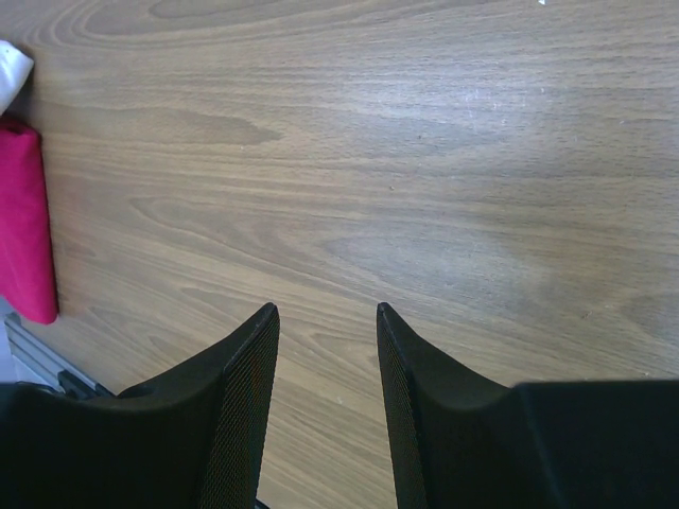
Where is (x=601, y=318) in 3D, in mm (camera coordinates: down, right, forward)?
(27, 113, 180)

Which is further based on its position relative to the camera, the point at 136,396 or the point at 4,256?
the point at 4,256

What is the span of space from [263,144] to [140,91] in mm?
139

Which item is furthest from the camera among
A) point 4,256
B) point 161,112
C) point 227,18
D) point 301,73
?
point 4,256

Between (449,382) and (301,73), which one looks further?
(301,73)

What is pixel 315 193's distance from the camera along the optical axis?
25.2 centimetres

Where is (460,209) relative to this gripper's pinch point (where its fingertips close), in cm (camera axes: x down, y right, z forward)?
(-4.3, 6.4, 5.5)

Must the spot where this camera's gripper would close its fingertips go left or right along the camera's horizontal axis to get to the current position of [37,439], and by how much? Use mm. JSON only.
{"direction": "left", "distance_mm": 22}

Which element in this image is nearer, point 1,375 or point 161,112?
point 161,112

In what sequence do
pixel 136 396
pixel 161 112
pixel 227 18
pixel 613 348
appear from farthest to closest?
pixel 161 112, pixel 227 18, pixel 613 348, pixel 136 396

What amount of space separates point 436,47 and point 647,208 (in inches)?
4.49

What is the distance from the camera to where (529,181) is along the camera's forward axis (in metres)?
0.184

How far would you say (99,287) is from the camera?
1.477ft

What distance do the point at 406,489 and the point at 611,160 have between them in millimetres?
152

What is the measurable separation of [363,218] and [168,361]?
0.894 feet

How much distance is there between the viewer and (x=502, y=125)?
0.605 feet

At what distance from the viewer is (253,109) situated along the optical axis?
265 millimetres

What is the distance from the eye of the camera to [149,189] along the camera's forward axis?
13.86 inches

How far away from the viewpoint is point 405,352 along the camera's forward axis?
97 mm

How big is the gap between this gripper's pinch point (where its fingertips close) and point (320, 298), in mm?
121

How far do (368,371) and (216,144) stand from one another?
18.6 centimetres

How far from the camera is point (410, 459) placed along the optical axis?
0.252 ft

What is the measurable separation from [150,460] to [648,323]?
0.192 m

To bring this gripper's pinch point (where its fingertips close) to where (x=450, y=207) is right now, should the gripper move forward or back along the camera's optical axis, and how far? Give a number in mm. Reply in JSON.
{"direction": "forward", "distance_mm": 58}

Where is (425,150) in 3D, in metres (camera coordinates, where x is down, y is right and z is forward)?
(-0.053, 0.042, 0.207)

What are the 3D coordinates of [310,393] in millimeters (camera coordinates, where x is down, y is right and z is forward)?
(98, -23, 297)

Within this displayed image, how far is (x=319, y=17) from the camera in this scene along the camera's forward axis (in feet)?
0.733
